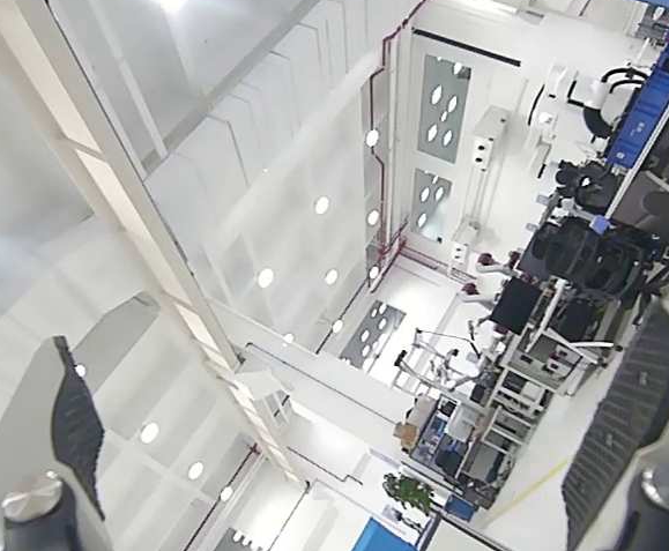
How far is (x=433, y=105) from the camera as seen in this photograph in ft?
21.30

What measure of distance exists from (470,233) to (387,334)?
1.49m

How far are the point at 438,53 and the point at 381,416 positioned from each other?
13.102 feet

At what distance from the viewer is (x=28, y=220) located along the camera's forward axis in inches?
137.32

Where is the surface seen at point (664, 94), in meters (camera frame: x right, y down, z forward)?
(1.656, -0.911, 2.842)

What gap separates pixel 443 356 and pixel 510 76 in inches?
119.71

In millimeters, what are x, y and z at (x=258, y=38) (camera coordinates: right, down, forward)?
(-599, -1901, 4477)

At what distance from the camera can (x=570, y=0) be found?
5674 mm

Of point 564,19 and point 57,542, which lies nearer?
point 57,542

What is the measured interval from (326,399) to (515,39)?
4137 mm

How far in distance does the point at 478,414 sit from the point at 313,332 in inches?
83.80

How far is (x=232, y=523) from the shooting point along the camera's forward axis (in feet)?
20.43

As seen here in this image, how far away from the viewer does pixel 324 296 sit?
6899 mm

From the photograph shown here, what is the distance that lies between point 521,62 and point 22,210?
193.21 inches

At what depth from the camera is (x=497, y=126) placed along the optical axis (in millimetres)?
6094

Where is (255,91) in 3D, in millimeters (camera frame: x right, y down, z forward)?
(-590, -1411, 4272)

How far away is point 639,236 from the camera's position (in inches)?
177.32

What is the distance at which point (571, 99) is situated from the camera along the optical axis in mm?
4116

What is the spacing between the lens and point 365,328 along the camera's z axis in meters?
6.66
